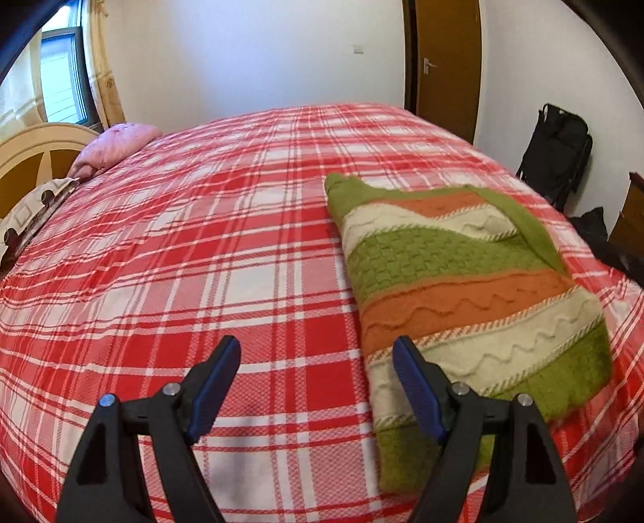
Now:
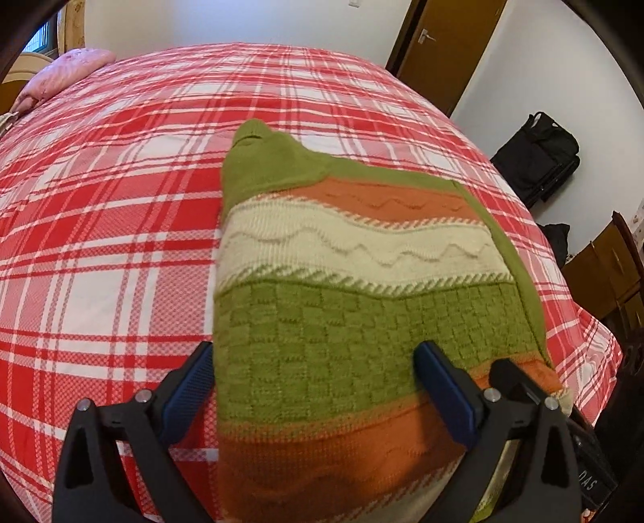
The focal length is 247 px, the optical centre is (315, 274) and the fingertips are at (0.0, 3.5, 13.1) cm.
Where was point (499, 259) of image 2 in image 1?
[504, 224]
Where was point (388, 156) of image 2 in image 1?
[424, 184]
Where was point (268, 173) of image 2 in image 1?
[355, 198]
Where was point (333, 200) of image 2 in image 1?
[393, 203]
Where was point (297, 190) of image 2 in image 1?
[373, 200]
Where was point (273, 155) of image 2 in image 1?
[354, 189]
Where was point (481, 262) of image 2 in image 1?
[487, 229]
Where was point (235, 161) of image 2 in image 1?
[334, 195]
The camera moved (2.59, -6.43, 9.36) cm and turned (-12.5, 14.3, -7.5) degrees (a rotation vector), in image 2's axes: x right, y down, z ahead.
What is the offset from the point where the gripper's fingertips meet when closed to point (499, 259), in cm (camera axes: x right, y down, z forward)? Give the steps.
In image 1: (504, 224)
Lens distortion: too large to triangulate
Depth by eye ≈ 12.5 cm
Right of the camera ≈ 11.8 cm
Down from the camera ≈ -1.0 cm
Offset = (right, down, depth) - fingertips = (11.8, -1.0, 12.5) - (0.0, 3.5, 13.1) = (11.8, -4.5, -0.6) cm
If I closed now, would that point be between the fingertips? no
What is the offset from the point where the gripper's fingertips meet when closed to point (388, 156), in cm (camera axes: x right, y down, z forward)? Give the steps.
In image 1: (424, 184)
Lens distortion: too large to triangulate
Depth by eye ≈ 24.3 cm
Right of the camera ≈ 8.2 cm
Down from the camera ≈ -13.1 cm
Offset = (right, down, depth) - fingertips = (8.2, -13.1, 24.3) - (0.0, 3.5, 13.1) = (8.2, -16.6, 11.2) cm
If I closed now, would that point be between the fingertips? no
